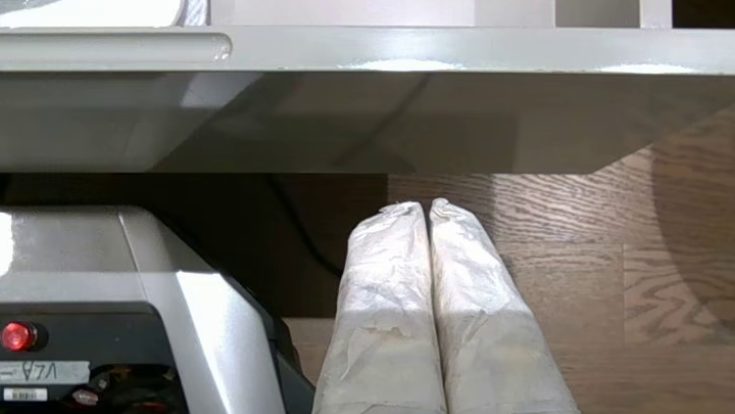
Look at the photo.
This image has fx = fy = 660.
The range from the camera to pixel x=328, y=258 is 83.5 centimeters.
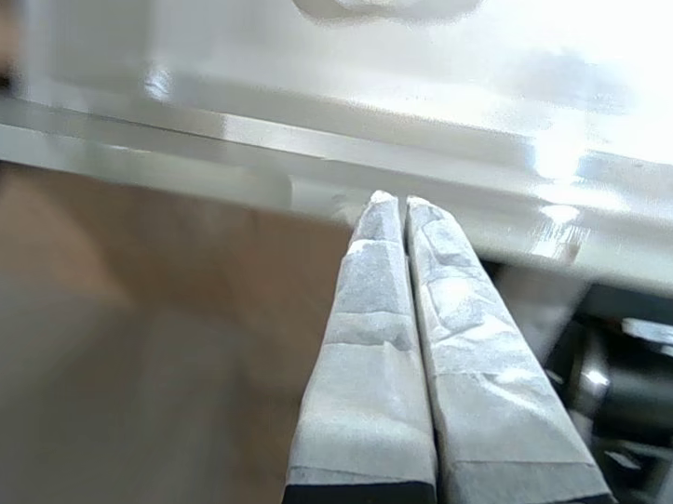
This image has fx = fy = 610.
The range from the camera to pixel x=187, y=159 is 29.6 centimeters.
